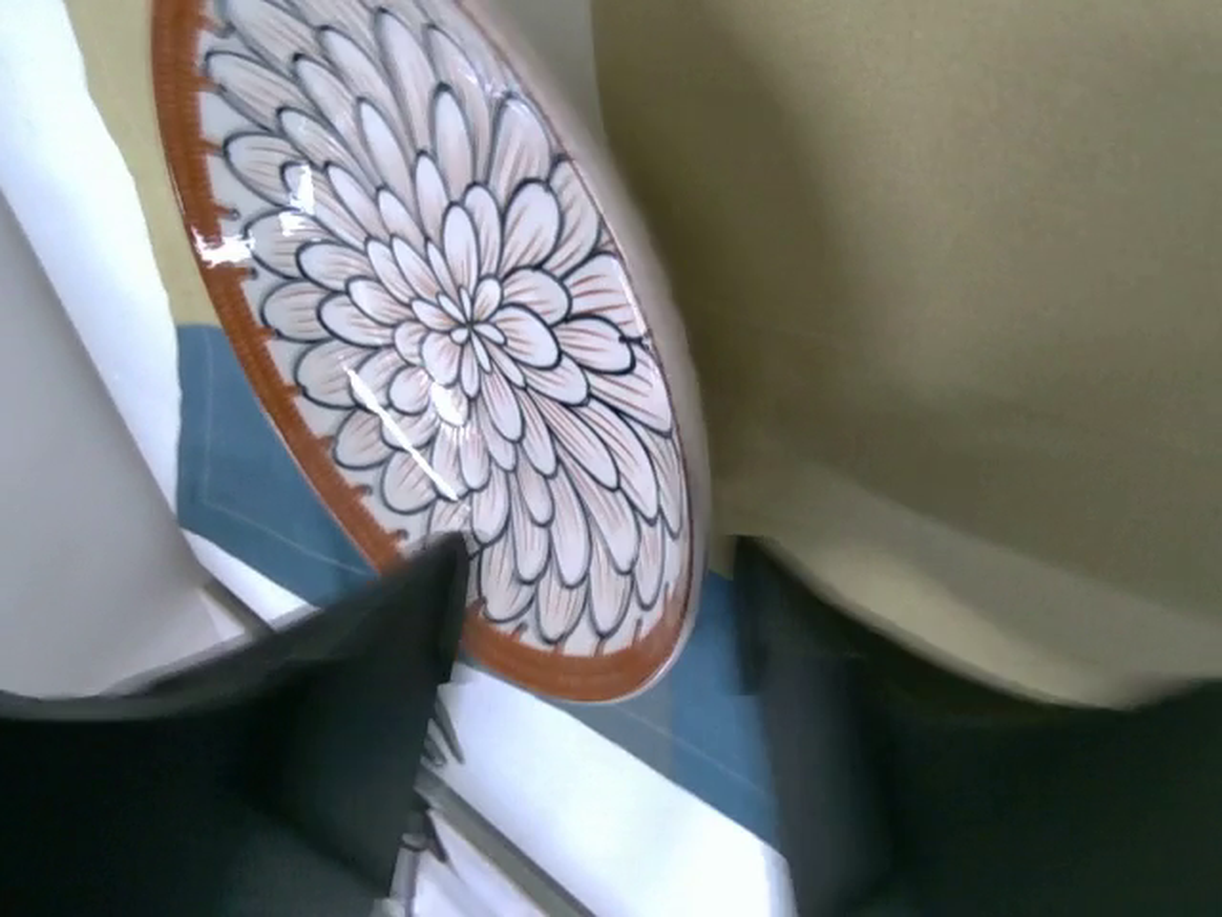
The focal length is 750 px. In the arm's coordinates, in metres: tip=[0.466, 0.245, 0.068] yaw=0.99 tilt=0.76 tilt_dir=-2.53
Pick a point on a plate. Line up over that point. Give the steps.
Plate: pixel (430, 276)
Where the gripper would land: (687, 483)
Offset right in the image: about -0.096 m
Offset up in the image: about 0.021 m
Image right, in the arm's axes = (cos(yaw), sin(yaw)) = (cos(0.99), sin(0.99)) = (0.549, 0.836)
Image up, in the arm's axes = (-sin(yaw), cos(yaw)) = (-0.836, 0.549)
Move = offset right * image right + offset up * image up = -0.096 * (0.549, 0.836) + 0.021 * (-0.836, 0.549) = (-0.070, -0.069) m
Target = tip + move = (0.466, 0.245) + (-0.070, -0.069) = (0.396, 0.176) m
Distance to move = sqrt((-0.070)^2 + (-0.069)^2) = 0.098 m
Lined up before moving (within 0.02 m)? 0.098 >= 0.02, so no
